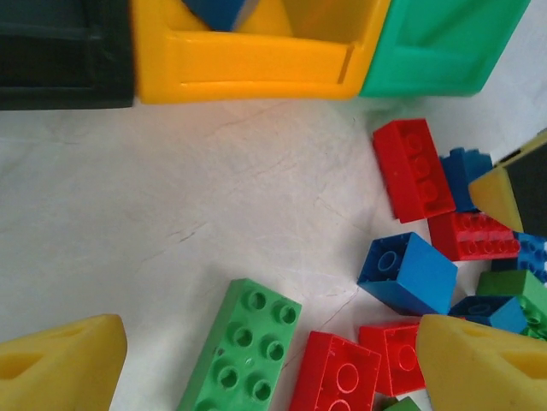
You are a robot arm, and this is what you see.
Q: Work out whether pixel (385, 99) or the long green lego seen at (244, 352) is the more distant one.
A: Pixel (385, 99)
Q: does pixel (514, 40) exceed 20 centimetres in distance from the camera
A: Yes
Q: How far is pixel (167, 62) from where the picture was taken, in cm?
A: ~13.1 centimetres
